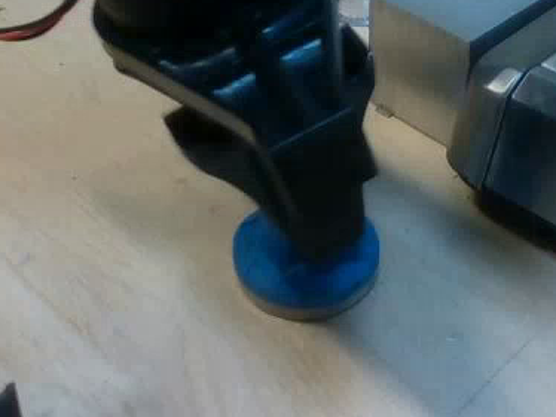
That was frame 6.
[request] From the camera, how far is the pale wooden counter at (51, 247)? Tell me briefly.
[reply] About 33.3 cm.
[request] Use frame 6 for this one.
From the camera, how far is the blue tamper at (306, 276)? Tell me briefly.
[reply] About 29.6 cm.
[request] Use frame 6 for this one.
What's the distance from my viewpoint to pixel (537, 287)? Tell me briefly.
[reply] Somewhere near 30.4 cm.
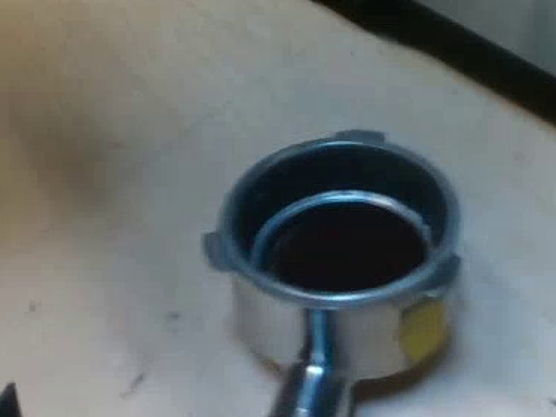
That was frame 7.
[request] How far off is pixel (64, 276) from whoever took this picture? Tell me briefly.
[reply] About 26.7 cm.
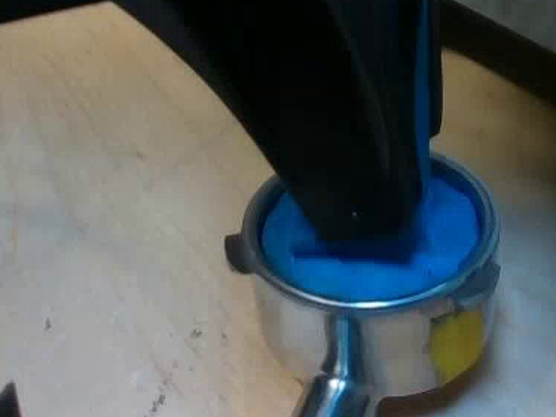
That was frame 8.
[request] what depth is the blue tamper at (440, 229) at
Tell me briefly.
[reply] About 20.3 cm from the camera.
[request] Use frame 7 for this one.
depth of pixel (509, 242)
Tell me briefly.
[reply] Somewhere near 26.4 cm.
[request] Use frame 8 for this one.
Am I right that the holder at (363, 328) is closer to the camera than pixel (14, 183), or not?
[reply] yep
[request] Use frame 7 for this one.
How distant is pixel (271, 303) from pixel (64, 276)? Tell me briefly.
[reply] Close to 8.3 cm.
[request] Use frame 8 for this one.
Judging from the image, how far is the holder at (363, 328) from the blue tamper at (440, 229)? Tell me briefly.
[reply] They're about 3.0 cm apart.
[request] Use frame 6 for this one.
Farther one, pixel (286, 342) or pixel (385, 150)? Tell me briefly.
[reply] The more distant is pixel (385, 150).
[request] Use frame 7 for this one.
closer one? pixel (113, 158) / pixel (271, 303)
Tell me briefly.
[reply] That's pixel (271, 303).
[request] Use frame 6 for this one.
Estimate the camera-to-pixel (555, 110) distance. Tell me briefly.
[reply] 28.9 cm, roughly.
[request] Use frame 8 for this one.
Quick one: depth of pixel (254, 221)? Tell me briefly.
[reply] The camera is 20.9 cm from pixel (254, 221).
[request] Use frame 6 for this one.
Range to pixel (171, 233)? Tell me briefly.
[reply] Roughly 33.5 cm.
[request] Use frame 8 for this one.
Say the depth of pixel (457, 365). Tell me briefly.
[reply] 20.6 cm, roughly.
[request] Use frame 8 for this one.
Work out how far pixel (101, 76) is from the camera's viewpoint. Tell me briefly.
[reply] Around 31.7 cm.
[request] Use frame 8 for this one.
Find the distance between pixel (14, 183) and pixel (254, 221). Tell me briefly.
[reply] I'd say 10.8 cm.
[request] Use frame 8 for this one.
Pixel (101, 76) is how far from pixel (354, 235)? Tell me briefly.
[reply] Looks like 15.7 cm.
